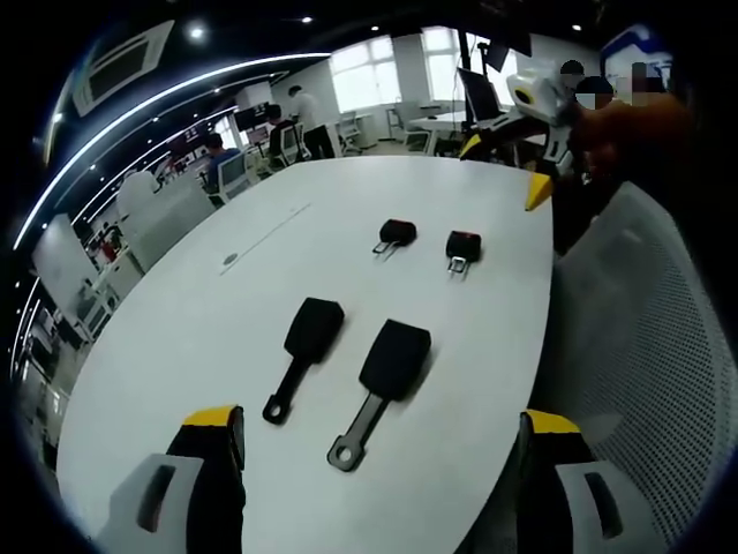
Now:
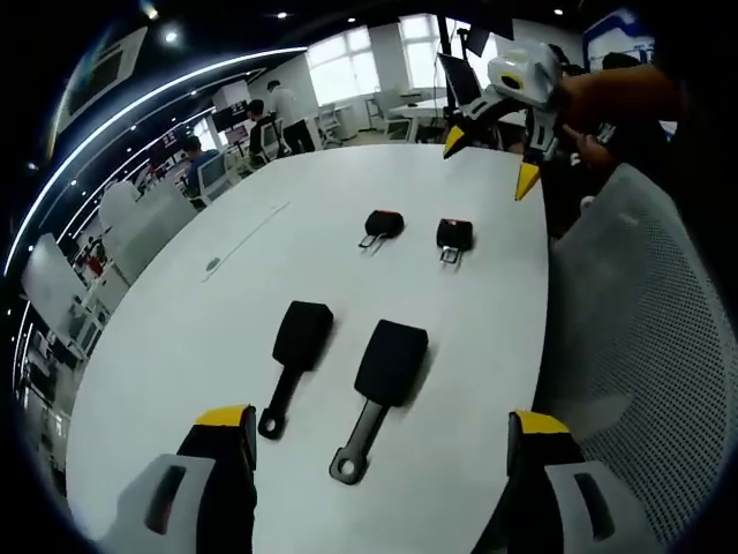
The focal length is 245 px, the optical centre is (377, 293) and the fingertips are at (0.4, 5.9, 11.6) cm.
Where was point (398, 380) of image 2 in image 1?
[400, 376]
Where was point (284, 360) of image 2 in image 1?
[294, 352]
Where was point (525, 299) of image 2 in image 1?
[526, 310]
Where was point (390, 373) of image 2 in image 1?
[393, 369]
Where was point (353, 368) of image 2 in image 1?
[359, 362]
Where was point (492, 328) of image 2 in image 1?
[493, 334]
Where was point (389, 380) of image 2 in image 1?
[391, 375]
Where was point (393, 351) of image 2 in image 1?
[397, 349]
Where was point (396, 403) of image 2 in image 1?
[396, 397]
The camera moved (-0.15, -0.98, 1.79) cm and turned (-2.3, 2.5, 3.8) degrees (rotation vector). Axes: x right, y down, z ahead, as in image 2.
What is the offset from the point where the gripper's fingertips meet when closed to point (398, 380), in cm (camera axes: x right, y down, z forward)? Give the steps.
Same point in image 1: (400, 376)
Lens distortion: too large to triangulate
Depth by eye ≈ 19.5 cm
Right of the camera ≈ 1.7 cm
Down from the camera ≈ 7.2 cm
From the fingertips = (right, down, depth) - fingertips = (1.7, 7.2, 19.5) - (0.4, 5.9, 11.6) = (1.3, 1.3, 7.9) cm
Is that point where the fingertips would close? no
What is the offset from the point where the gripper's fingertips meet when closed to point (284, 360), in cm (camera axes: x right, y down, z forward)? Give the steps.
Same point in image 1: (294, 352)
Lens distortion: too large to triangulate
Depth by eye ≈ 23.4 cm
Right of the camera ≈ -9.7 cm
Down from the camera ≈ 6.9 cm
From the fingertips = (right, down, depth) - fingertips = (-9.7, 6.9, 23.4) - (0.4, 5.9, 11.6) = (-10.1, 1.0, 11.8) cm
Is that point where the fingertips would close? no
